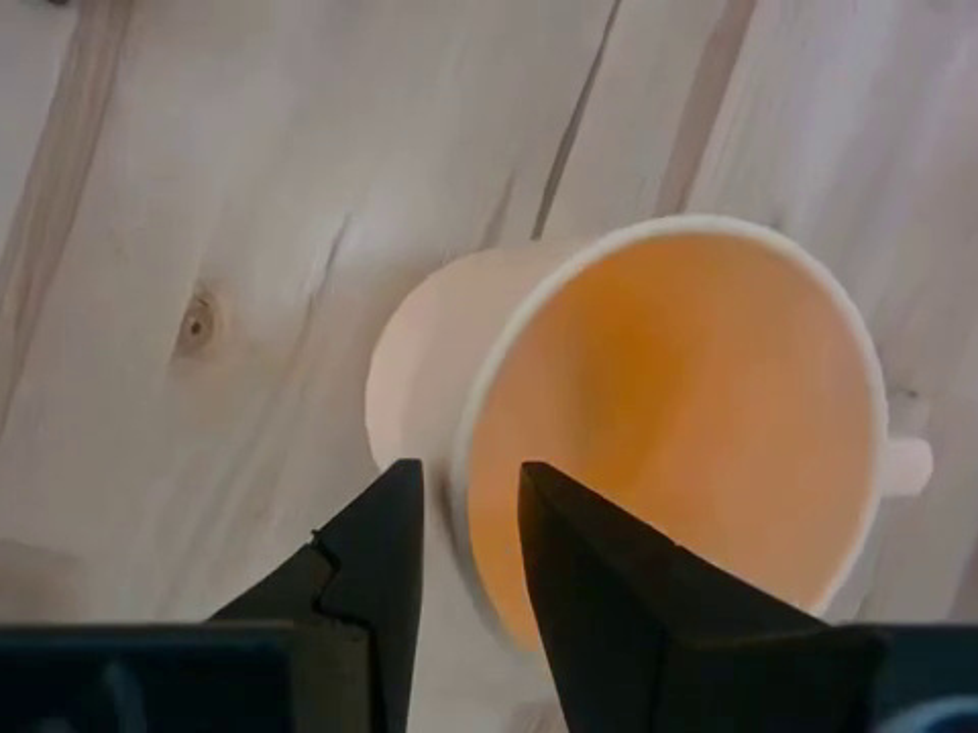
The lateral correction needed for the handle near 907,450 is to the right.
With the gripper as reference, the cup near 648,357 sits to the right.
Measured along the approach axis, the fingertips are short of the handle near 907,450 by 0.034 m.
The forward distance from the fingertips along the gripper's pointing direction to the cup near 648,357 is 0.061 m.
